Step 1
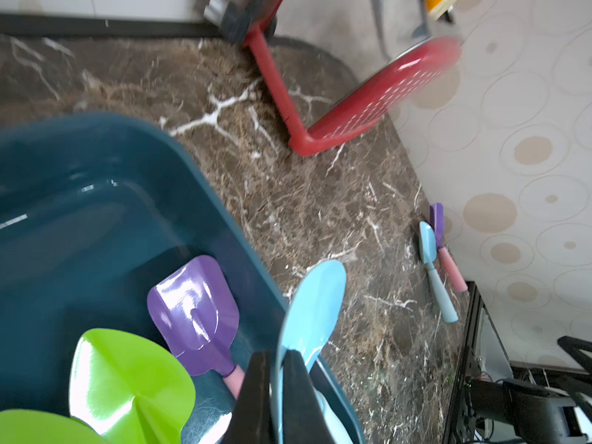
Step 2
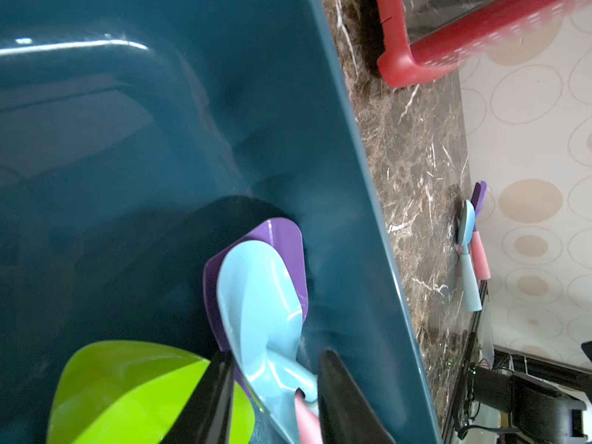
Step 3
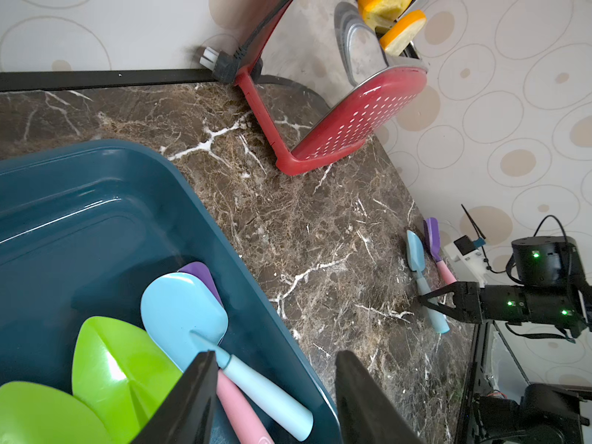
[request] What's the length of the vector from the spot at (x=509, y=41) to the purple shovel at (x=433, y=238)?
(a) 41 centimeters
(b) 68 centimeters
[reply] a
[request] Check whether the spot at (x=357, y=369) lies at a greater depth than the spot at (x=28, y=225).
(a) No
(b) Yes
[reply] a
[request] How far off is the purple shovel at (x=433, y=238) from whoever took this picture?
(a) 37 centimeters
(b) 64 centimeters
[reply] b
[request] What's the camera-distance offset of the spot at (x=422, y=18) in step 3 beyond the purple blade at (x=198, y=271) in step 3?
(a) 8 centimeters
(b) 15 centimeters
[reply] a
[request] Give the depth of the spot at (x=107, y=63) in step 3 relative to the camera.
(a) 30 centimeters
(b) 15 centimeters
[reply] a
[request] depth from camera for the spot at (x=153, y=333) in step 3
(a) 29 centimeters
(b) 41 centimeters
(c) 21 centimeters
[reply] c
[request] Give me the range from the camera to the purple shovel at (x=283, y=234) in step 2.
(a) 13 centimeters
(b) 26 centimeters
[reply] a
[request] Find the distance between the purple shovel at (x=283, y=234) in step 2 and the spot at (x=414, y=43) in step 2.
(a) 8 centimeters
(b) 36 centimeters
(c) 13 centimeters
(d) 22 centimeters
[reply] d
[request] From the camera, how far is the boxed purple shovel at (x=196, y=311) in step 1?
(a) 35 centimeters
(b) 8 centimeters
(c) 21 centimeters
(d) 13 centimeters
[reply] c
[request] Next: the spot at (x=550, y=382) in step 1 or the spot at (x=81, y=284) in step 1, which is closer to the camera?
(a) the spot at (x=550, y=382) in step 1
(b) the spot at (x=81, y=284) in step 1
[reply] b
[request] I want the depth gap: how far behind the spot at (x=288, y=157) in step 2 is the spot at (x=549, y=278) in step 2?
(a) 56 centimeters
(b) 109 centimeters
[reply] a
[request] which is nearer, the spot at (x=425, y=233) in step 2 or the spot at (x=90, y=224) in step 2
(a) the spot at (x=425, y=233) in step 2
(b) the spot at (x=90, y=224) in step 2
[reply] b
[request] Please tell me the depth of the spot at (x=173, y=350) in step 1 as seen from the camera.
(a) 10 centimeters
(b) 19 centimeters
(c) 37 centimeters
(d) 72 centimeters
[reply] b
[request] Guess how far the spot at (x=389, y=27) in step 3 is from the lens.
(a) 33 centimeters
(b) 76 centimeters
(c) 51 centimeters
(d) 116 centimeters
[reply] a
